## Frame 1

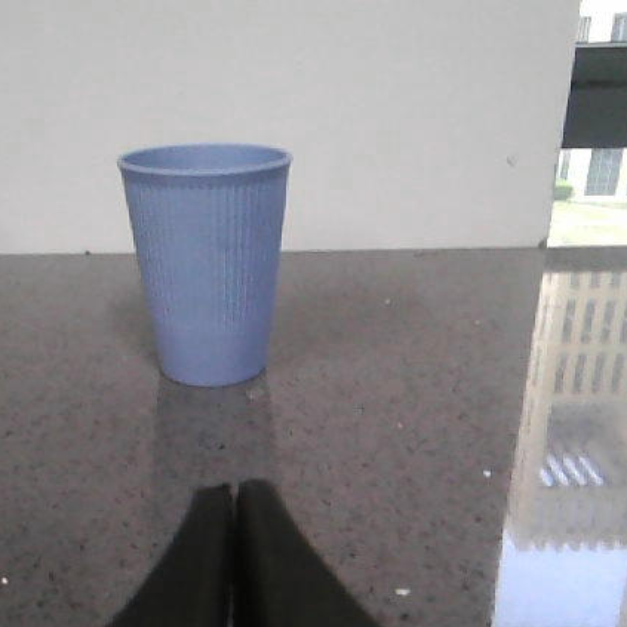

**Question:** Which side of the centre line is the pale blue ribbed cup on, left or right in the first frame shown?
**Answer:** left

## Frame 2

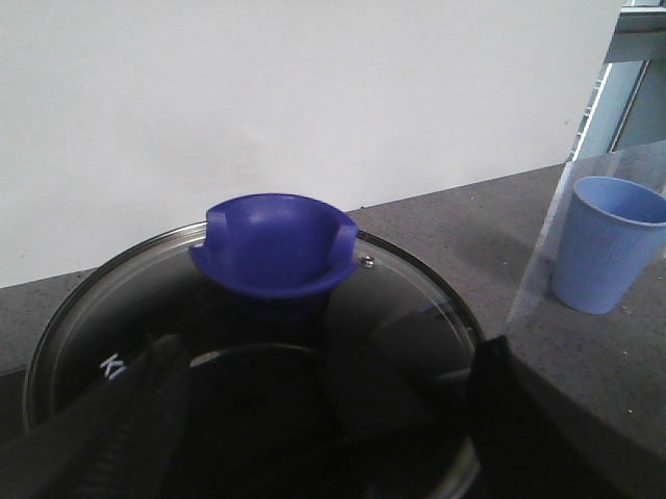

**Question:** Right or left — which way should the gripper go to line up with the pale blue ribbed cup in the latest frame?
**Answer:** right

